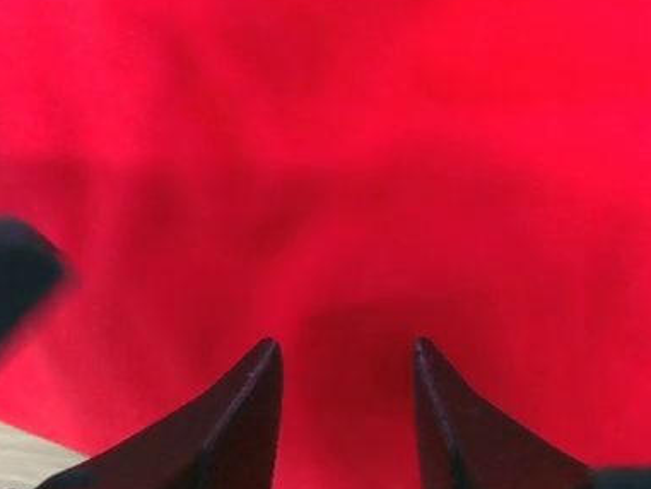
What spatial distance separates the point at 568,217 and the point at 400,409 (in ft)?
0.24

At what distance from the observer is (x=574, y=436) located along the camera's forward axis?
0.18 m

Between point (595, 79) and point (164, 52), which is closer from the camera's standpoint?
point (595, 79)

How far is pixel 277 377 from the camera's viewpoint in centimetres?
14.0

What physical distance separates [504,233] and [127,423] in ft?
0.50

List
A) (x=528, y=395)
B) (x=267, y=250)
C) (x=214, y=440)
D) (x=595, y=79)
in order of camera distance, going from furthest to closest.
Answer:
(x=267, y=250) → (x=528, y=395) → (x=595, y=79) → (x=214, y=440)

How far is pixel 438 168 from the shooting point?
177mm

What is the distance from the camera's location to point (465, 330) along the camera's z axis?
18.3 cm

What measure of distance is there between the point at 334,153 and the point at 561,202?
0.06 meters

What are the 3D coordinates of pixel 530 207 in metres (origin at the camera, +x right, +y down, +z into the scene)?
(0.053, -0.009, 0.170)

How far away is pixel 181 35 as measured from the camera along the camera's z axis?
0.653ft

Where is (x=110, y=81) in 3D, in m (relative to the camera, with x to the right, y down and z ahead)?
(-0.066, -0.050, 0.212)

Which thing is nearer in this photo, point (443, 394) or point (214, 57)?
point (443, 394)

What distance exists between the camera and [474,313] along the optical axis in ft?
0.59

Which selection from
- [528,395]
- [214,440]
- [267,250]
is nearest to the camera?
[214,440]

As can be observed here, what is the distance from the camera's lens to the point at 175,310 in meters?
0.22

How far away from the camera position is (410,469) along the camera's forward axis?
7.81 inches

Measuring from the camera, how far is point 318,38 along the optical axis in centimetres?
18.5

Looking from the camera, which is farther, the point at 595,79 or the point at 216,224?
the point at 216,224

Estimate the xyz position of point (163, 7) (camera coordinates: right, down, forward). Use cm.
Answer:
(-4.7, -6.8, 19.9)

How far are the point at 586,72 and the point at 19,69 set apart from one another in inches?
6.87

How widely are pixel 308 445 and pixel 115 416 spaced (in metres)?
0.08

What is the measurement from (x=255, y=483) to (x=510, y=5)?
126mm
